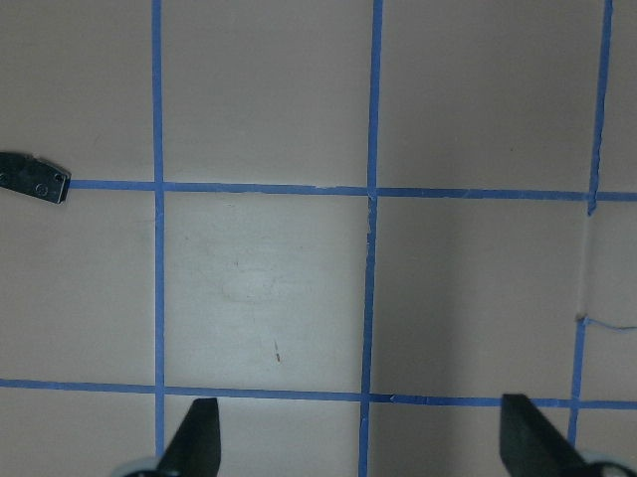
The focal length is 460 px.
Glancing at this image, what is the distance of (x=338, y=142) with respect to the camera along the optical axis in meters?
0.510

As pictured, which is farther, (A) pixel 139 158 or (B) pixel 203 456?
(A) pixel 139 158

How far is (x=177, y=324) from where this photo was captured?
1.756ft

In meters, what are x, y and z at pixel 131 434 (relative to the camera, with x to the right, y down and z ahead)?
(-0.226, 0.232, 0.549)

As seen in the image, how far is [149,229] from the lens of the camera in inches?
20.68

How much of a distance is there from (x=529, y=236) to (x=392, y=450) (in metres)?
0.294

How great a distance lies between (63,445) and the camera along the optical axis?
55.3cm

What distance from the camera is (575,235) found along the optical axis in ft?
1.683

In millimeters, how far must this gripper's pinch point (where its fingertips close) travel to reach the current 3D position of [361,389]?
395

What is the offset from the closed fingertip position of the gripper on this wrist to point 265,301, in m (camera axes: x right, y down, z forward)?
(-0.077, 0.013, 0.370)

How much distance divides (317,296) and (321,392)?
113 mm

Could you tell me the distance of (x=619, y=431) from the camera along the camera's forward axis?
53.3 cm

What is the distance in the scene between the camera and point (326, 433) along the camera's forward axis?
54.2cm

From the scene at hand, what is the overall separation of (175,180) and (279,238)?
0.438 ft

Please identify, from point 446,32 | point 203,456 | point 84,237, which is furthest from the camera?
point 84,237

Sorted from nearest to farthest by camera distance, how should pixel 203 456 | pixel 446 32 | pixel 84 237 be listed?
pixel 203 456, pixel 446 32, pixel 84 237

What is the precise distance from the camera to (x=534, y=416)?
127mm

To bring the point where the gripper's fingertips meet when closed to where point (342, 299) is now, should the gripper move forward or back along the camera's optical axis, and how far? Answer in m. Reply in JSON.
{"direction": "forward", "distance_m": 0.367}

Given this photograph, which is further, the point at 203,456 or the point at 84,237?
the point at 84,237

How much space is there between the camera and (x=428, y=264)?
20.49 inches

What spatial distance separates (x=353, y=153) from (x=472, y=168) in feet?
0.431

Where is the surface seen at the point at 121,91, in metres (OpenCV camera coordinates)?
(-0.221, -0.165, 0.511)

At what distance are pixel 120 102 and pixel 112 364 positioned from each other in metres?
0.301

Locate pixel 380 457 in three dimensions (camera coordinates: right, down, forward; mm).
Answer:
(70, 256, 544)

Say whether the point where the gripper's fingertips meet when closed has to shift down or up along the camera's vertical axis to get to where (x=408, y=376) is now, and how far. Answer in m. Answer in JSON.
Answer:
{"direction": "down", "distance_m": 0.100}

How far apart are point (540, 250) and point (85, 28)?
0.561 metres

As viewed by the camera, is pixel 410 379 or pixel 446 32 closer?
pixel 446 32
